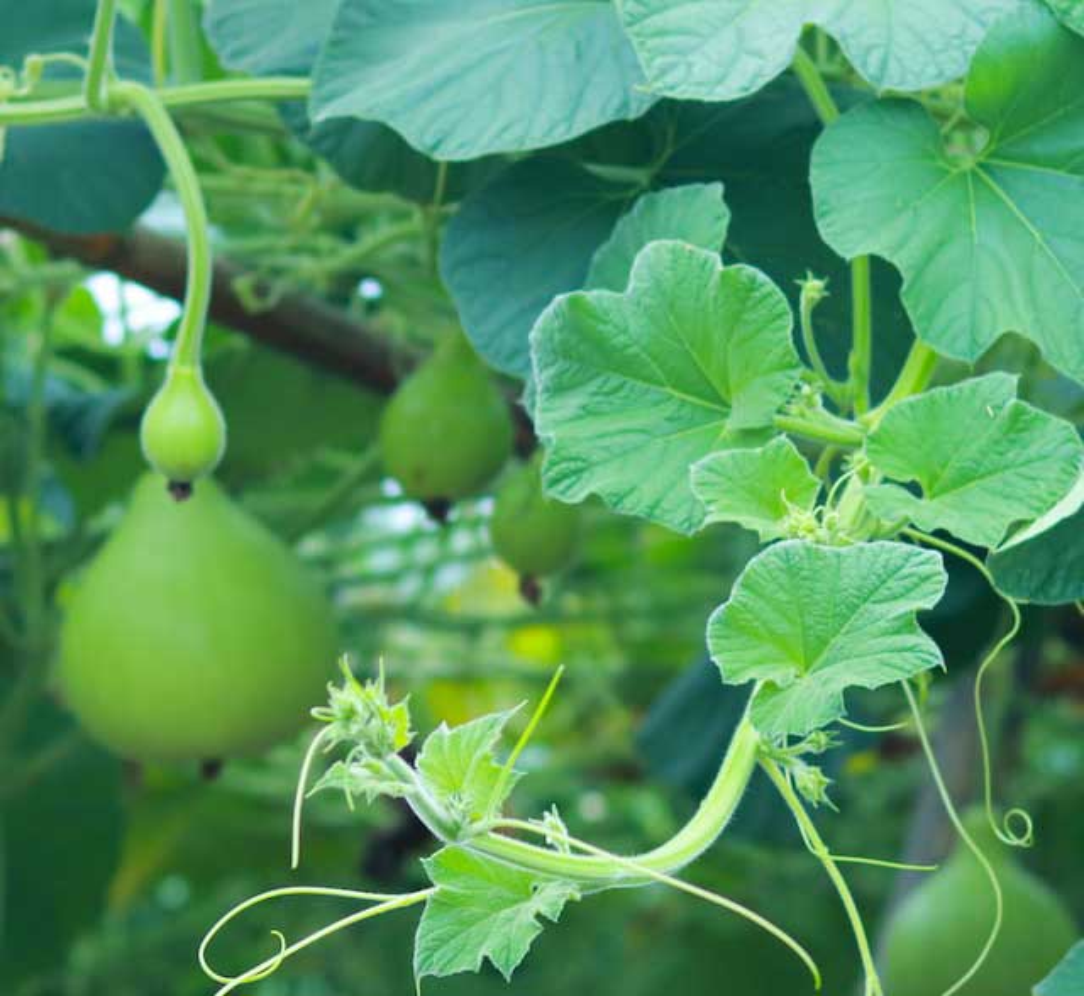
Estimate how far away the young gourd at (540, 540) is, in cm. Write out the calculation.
Endpoints: (536, 456), (533, 606)
Real size ≈ 8.2 cm
Size in pixels = sqrt((536 - 533)^2 + (606 - 456)^2) = 150 px
Focal length ≈ 3120 px
Distance = focal length * real size / size in pixels = 3120 * 8.2 / 150 = 170.6 cm
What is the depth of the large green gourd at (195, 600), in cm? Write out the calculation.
Endpoints: (208, 479), (208, 760)
Real size ≈ 15.3 cm
Size in pixels = 760 - 479 = 281 px
Distance = focal length * real size / size in pixels = 3120 * 15.3 / 281 = 169.9 cm
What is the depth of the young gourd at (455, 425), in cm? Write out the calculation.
Endpoints: (387, 473), (499, 380)
Real size ≈ 7.8 cm
Size in pixels = sqrt((499 - 387)^2 + (473 - 380)^2) = 146 px
Distance = focal length * real size / size in pixels = 3120 * 7.8 / 146 = 166.7 cm
